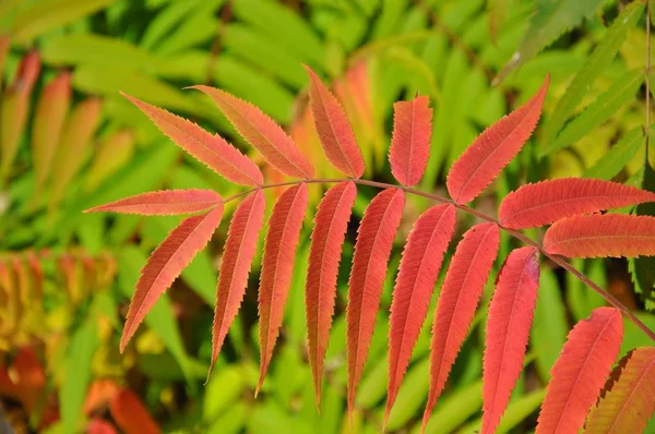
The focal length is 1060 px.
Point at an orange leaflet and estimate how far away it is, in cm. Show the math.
Location: (324, 274)
Edge pixels: (318, 405), (337, 184)
Apparent span = sqrt((337 - 318)^2 + (405 - 184)^2) = 222 px
True span: about 9.1 cm
Depth = focal length * true span / apparent span = 1060 * 9.1 / 222 = 43.5 cm
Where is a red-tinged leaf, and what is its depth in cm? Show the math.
Location: (368, 278)
Edge pixels: (348, 411), (388, 189)
Apparent span = sqrt((388 - 348)^2 + (411 - 189)^2) = 226 px
True span: about 9.1 cm
Depth = focal length * true span / apparent span = 1060 * 9.1 / 226 = 42.7 cm
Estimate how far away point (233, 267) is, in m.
0.44
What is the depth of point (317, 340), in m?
0.43
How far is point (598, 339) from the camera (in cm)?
41.5
